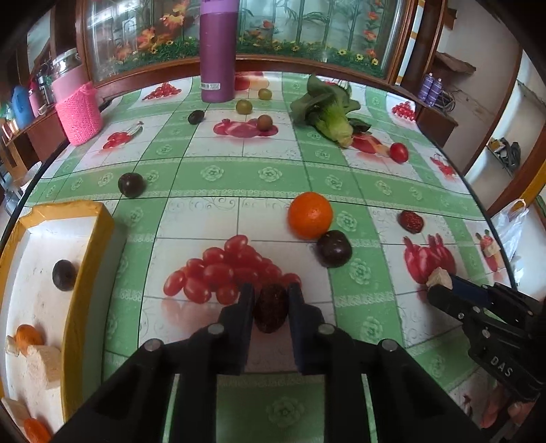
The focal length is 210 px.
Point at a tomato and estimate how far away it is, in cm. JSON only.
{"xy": [398, 152], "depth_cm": 24.7}
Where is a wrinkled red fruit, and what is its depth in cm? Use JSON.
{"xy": [411, 222], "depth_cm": 17.5}
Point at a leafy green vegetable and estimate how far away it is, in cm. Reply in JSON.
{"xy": [328, 112], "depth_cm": 24.0}
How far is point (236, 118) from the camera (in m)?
0.273
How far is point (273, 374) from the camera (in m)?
0.108
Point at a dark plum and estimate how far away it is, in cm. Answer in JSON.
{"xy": [333, 248], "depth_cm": 14.0}
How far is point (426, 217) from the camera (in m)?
0.202
